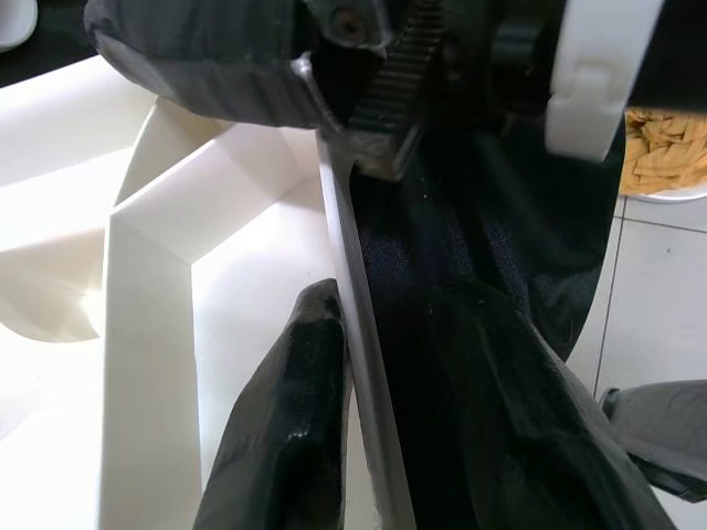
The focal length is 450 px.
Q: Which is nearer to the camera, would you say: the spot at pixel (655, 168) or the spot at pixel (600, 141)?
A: The spot at pixel (600, 141)
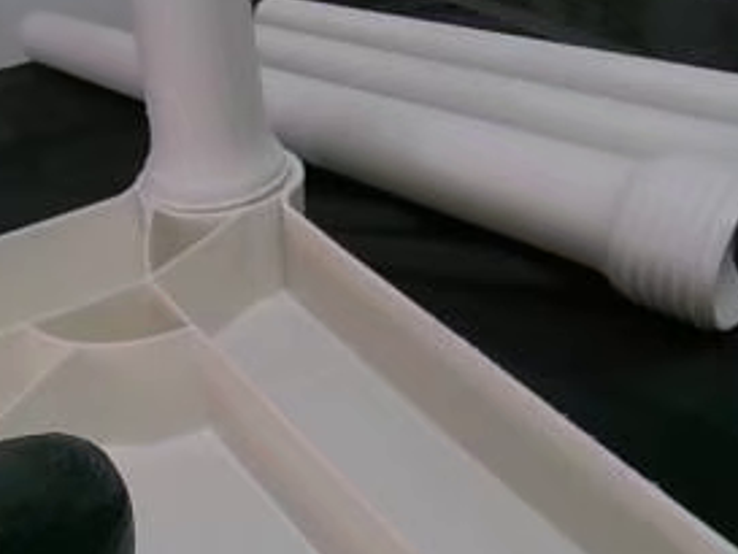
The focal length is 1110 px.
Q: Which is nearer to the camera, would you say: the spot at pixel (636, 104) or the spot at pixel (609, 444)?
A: The spot at pixel (609, 444)
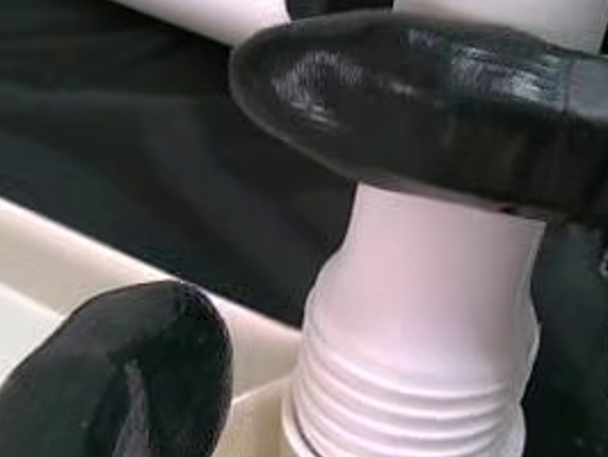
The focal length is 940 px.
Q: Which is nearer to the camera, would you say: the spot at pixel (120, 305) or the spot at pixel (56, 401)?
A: The spot at pixel (56, 401)
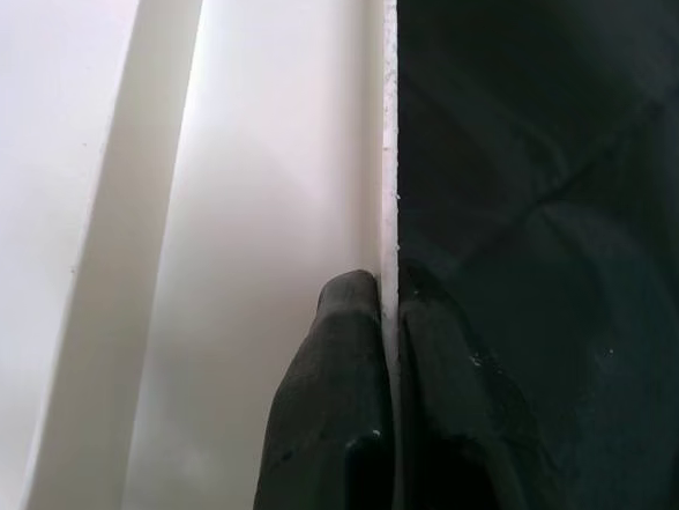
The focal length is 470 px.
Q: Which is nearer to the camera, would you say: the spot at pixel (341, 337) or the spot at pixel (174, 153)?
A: The spot at pixel (341, 337)
